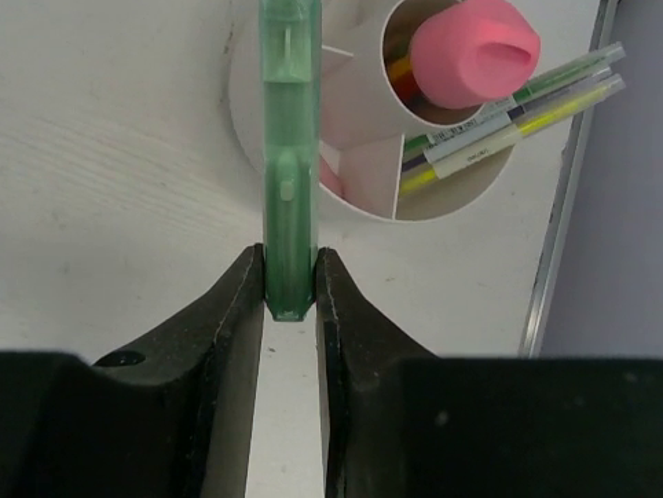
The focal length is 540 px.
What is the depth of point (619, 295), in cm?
41.1
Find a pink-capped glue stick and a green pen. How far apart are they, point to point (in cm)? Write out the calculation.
Pink-capped glue stick: at (473, 52), depth ≈ 20.2 cm
Green pen: at (290, 21), depth ≈ 10.3 cm
Gap in the image plane ≈ 6.8 cm
Depth gap = 20.2 - 10.3 = 9.9 cm
Distance = sqrt(gap in the image plane^2 + depth gap^2) = sqrt(6.8^2 + 9.9^2) = 12.0 cm
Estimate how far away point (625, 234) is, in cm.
42.3
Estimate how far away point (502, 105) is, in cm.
27.7
